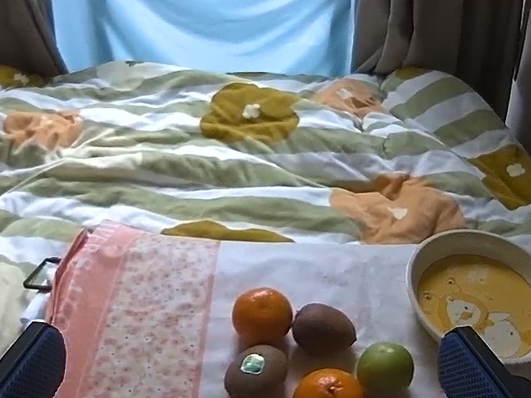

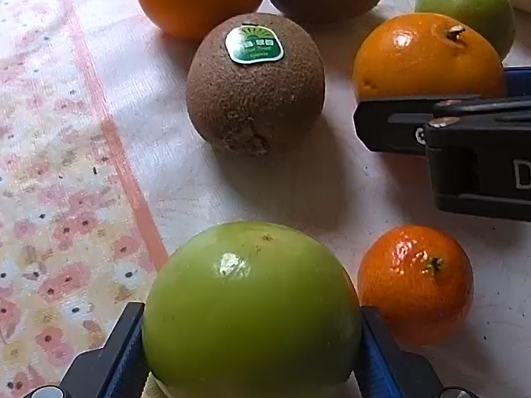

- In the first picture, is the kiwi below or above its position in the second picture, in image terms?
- Below
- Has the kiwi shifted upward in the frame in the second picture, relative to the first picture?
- Yes
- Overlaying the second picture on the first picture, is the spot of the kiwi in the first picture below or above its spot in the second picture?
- Below
